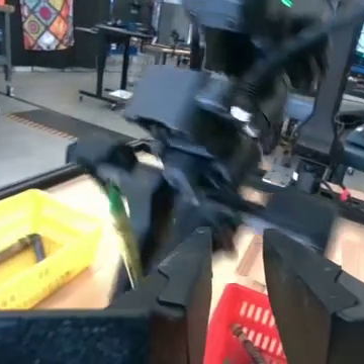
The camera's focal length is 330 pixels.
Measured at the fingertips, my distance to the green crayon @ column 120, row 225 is 4.3 inches.
